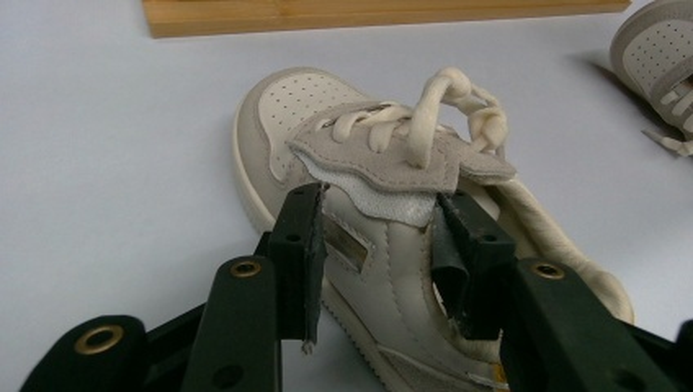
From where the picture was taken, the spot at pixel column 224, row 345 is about 5 cm away.
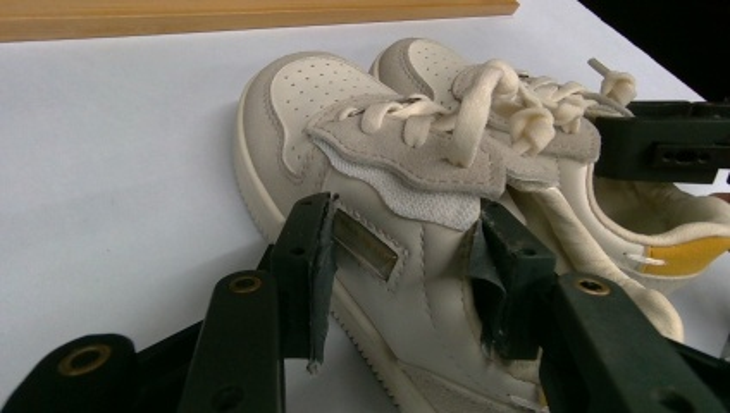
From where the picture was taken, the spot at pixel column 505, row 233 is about 8 cm away.
